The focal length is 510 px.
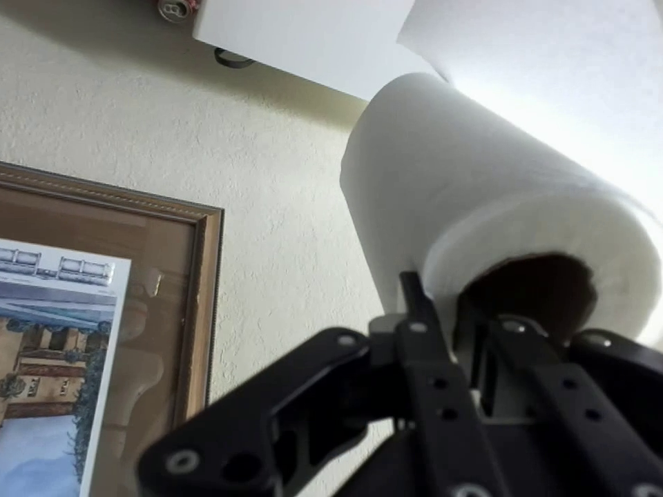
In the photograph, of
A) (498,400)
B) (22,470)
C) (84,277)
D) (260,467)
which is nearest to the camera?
(260,467)

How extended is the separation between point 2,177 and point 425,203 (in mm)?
590

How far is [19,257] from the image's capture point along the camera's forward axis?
0.55 meters

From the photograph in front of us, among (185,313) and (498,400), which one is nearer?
(498,400)

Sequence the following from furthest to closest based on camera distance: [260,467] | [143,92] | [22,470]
[143,92] > [22,470] > [260,467]

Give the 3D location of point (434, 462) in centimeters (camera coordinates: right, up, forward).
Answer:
(1.5, -3.2, 7.4)

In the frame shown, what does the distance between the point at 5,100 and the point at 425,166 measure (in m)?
0.67

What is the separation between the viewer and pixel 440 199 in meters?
0.15

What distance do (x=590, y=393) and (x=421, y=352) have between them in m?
0.04

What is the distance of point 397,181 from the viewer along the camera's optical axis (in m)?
0.18

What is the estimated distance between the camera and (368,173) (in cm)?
20.1

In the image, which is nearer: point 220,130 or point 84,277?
point 84,277

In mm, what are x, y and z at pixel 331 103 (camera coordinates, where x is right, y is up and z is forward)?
(0, 260, 912)

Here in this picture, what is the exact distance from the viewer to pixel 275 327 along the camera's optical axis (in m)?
0.66

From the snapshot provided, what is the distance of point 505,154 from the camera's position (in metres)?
0.16

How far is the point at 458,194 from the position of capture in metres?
0.15

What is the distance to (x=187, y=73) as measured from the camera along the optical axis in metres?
0.80

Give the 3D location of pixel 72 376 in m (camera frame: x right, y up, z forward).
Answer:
(-0.262, -0.130, 0.519)

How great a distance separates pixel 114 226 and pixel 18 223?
9.8 cm

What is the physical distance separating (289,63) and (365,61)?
10.8 centimetres

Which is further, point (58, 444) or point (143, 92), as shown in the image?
point (143, 92)

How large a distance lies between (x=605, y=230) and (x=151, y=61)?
0.79m

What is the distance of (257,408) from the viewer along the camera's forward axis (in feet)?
0.32
